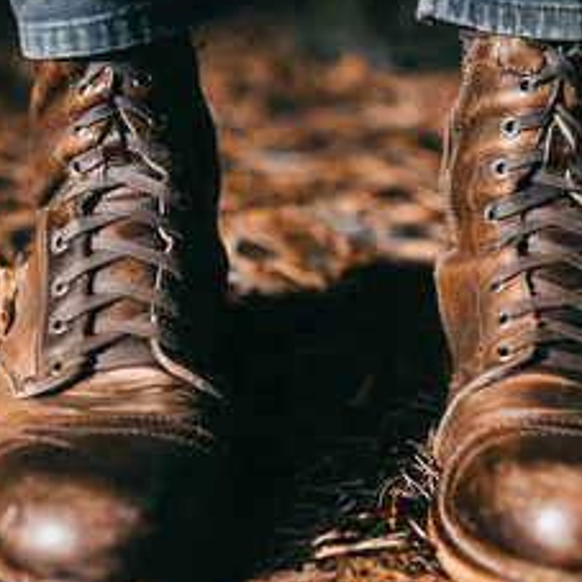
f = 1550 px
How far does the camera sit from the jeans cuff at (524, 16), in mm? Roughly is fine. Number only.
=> 698
